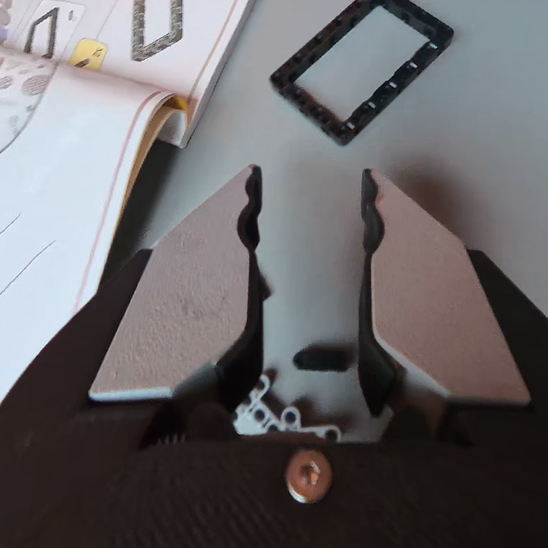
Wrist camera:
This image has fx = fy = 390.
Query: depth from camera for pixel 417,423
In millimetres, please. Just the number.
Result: 61
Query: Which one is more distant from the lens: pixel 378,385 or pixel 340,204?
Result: pixel 340,204
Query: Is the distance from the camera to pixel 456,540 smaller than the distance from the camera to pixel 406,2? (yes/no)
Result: yes
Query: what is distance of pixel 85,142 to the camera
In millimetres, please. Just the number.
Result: 174
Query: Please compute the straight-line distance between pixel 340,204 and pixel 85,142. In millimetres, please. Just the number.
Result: 120
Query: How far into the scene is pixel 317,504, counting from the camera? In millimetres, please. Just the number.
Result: 53
